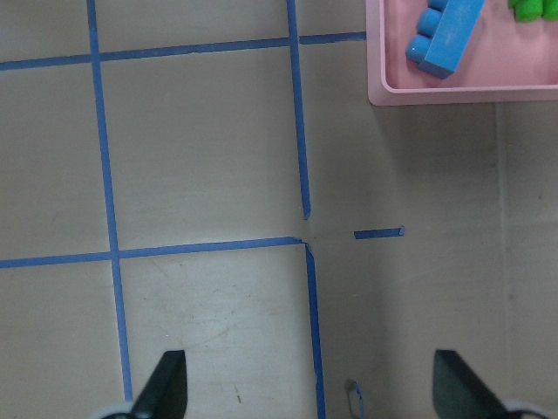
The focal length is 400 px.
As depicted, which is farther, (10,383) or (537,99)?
(10,383)

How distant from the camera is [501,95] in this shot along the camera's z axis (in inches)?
16.98

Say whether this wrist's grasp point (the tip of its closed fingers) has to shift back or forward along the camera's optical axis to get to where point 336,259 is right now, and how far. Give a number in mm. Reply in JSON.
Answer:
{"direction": "forward", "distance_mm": 337}

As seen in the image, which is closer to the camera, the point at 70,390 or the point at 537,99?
the point at 537,99

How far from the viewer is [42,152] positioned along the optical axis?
0.491m

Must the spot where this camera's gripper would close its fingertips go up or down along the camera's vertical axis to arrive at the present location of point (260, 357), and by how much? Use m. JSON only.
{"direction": "down", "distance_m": 0.127}

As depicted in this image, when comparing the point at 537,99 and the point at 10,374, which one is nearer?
the point at 537,99

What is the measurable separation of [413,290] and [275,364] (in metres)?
0.195

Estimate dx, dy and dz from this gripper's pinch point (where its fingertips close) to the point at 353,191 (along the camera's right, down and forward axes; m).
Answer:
(0.075, -0.079, 0.333)

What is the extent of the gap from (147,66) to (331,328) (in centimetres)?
39.1

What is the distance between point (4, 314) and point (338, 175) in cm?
45.0

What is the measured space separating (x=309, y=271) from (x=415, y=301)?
0.450 feet

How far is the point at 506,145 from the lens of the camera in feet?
1.609

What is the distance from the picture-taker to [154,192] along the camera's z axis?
1.619ft

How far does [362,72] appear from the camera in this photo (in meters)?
0.486

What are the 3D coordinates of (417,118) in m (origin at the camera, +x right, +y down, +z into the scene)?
(0.163, -0.110, 0.488)

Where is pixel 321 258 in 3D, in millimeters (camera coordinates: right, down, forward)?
(47, 62, 498)

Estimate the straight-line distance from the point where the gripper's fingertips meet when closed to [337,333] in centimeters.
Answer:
36.0

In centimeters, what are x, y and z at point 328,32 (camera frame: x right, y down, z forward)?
(5.4, -21.1, 48.3)

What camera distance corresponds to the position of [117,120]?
0.488 meters

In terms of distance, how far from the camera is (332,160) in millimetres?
491

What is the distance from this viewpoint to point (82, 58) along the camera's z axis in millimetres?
484

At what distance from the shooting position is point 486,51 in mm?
482

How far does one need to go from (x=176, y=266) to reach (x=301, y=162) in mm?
200

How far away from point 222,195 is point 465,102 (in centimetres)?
31.2
